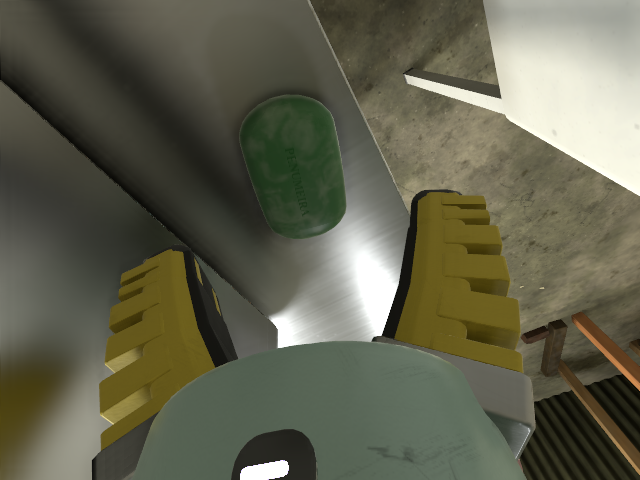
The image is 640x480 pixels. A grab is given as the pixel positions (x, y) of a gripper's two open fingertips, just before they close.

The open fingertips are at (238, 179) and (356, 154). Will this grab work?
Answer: Yes

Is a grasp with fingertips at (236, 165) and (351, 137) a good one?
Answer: Yes

